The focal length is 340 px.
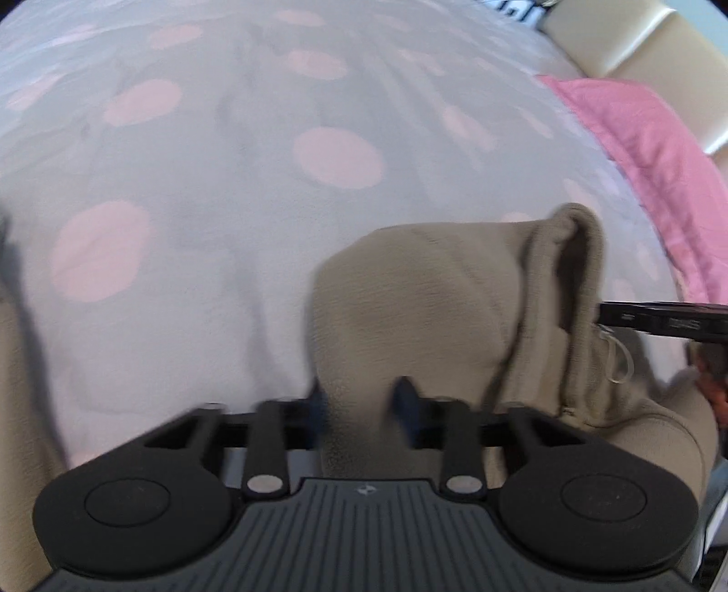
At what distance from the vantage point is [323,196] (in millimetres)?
227

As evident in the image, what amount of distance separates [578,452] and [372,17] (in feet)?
2.039

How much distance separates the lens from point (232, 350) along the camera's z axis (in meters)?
0.166

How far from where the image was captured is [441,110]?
33.2cm

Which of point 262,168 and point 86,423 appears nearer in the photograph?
point 86,423

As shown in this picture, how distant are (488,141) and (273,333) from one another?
319mm

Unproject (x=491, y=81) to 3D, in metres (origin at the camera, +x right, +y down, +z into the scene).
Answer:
(0.199, -0.361, 0.433)

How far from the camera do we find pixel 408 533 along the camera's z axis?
49 millimetres

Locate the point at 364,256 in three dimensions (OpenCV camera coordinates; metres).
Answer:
(-0.001, -0.024, 0.162)

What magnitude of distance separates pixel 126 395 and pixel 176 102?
9.41 inches

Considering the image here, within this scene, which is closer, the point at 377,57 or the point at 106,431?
the point at 106,431

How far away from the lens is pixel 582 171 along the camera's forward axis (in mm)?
415

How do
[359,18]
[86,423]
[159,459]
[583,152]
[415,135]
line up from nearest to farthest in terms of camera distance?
[159,459] < [86,423] < [415,135] < [359,18] < [583,152]

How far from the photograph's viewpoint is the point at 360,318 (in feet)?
0.500

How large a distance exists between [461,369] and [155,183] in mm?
222

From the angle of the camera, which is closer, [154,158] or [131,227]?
[131,227]

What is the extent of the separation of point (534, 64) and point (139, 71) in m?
0.835

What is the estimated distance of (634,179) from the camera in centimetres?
51.4

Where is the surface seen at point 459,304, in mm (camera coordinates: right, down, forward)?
(45, -1, 163)

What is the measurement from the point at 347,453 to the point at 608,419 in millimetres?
207

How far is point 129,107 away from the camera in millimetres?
204

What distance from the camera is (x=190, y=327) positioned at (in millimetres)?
163

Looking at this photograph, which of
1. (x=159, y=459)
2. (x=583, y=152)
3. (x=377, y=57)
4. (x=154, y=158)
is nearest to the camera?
(x=159, y=459)
